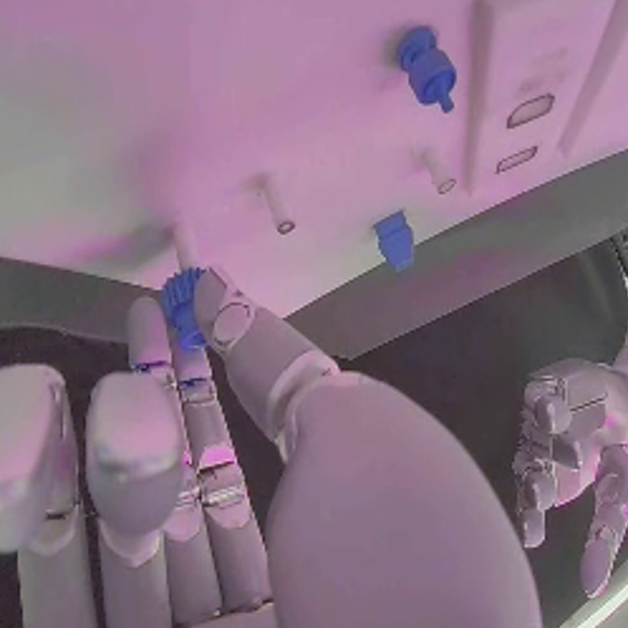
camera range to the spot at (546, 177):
21 cm.
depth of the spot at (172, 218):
13 cm.
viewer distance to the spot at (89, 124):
8 cm.
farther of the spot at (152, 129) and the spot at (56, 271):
The spot at (56, 271).
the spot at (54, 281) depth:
12 cm.
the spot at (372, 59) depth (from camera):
10 cm.
